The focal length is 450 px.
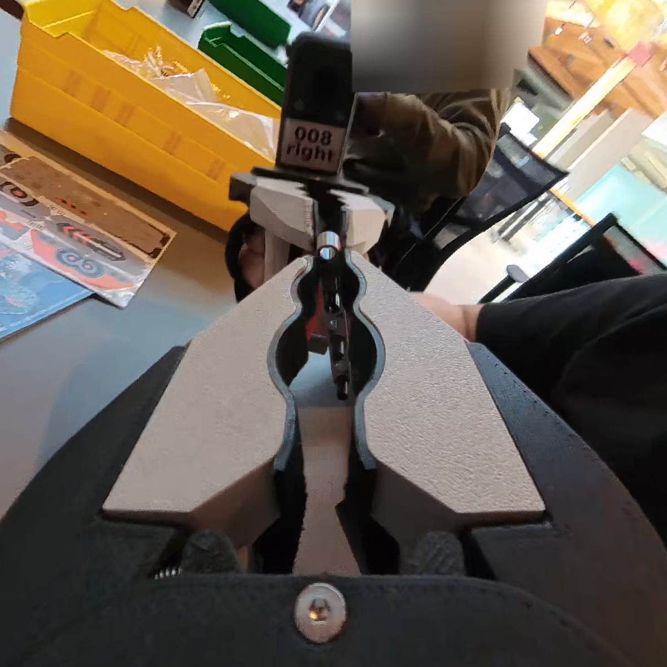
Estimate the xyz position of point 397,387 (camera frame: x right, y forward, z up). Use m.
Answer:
(0.012, 0.086, -0.010)

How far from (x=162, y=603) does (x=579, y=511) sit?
0.056 m

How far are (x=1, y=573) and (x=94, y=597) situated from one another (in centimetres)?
1.4

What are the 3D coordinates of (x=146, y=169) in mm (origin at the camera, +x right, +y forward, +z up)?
(-185, 438, 166)

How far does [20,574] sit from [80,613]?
0.045 ft

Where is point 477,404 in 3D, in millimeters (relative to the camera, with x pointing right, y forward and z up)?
(26, 82, -12)

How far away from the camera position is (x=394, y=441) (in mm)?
76

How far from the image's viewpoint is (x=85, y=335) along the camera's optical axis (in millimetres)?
303

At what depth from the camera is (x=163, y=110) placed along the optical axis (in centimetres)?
39.7

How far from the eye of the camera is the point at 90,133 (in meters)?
0.410

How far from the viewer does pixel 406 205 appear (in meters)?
1.075

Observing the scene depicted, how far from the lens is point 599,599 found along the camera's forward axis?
5.7 cm

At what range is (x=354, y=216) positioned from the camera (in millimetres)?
175

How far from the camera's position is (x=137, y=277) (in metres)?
0.365

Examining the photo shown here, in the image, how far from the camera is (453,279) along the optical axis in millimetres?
3573

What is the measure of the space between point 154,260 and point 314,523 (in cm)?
25.3

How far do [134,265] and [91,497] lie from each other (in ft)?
1.120

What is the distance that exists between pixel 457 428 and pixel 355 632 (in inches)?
1.44
